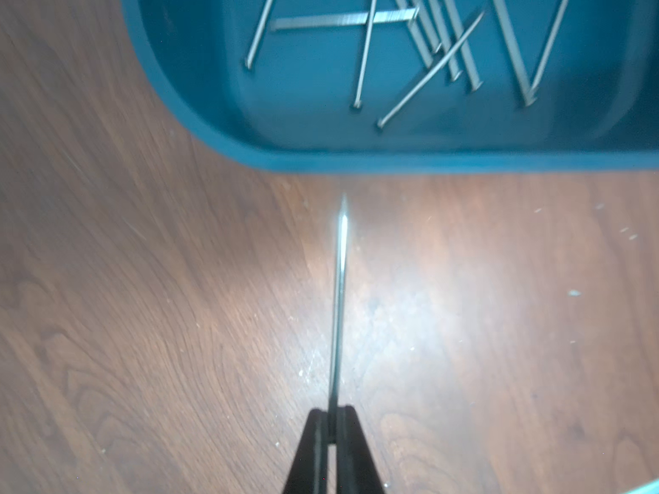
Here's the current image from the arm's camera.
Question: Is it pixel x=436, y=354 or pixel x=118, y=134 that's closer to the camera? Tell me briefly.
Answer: Going with pixel x=118, y=134.

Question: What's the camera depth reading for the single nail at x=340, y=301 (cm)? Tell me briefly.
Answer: Looks like 17.0cm.

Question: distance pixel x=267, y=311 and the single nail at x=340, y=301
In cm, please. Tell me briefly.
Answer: Approximately 4.5cm.

